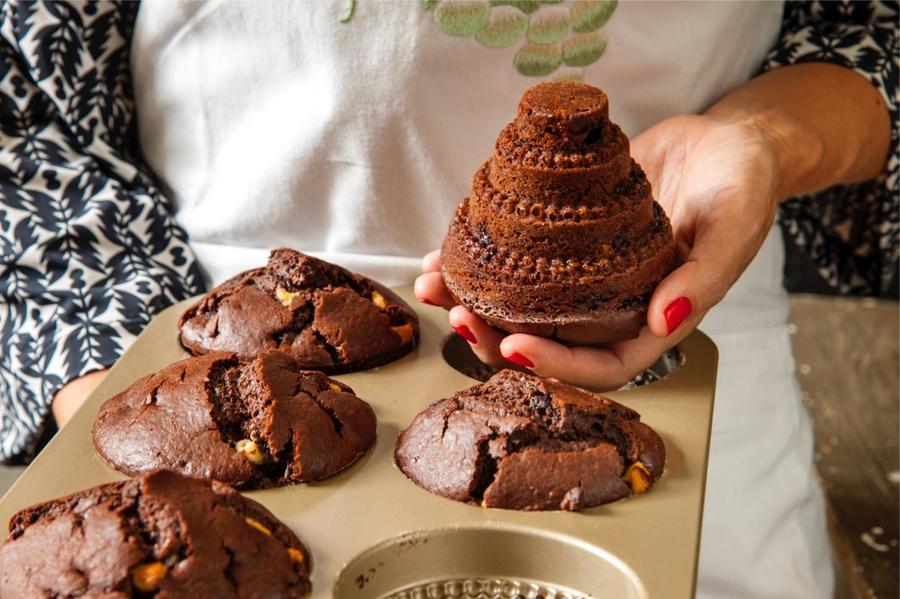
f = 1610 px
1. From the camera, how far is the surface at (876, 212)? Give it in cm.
It's roughly 77.5 cm from the lens.
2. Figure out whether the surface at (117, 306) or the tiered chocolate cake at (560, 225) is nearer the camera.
The tiered chocolate cake at (560, 225), it seems.
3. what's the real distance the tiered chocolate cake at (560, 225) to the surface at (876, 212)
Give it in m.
About 0.264 m.
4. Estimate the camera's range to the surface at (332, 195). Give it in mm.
732 mm.
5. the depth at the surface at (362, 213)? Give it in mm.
Depth: 728 mm.
